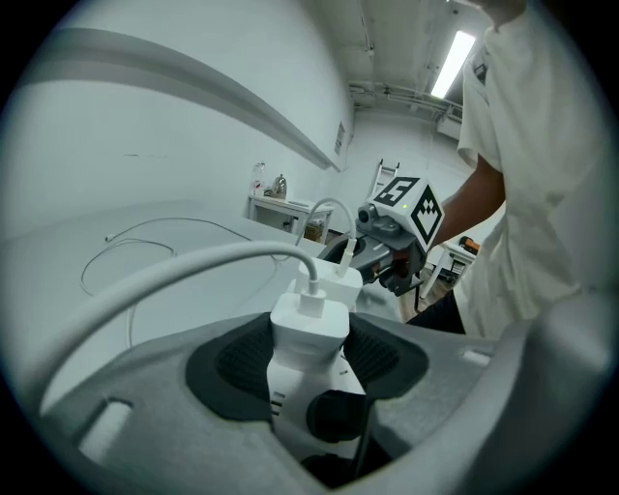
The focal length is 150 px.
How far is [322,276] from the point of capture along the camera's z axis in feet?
0.36

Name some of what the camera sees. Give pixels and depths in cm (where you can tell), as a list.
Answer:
- black plug [334, 416]
- strip [288, 394]
- white charger [309, 324]: 8.1 cm

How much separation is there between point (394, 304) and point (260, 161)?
140.0 centimetres

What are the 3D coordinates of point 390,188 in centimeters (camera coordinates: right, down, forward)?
(11.1, -7.7, 18.0)

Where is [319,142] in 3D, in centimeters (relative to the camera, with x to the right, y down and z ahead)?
(13.4, -136.2, 172.9)

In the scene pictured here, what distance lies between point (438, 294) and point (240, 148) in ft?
10.57

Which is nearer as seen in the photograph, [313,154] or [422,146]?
[313,154]

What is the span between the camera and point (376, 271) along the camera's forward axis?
0.17m

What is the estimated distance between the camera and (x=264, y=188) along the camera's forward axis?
1.35 m

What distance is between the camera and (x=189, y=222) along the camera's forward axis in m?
0.37

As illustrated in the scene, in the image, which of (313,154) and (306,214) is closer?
(306,214)

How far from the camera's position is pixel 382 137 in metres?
2.65

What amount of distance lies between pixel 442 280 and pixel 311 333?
3.73 m

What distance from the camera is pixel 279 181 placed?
1321 mm

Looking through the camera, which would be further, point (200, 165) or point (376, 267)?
point (200, 165)

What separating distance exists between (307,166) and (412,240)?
6.979 feet

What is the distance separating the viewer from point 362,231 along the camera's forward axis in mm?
206

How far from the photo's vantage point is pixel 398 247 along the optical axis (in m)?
0.15
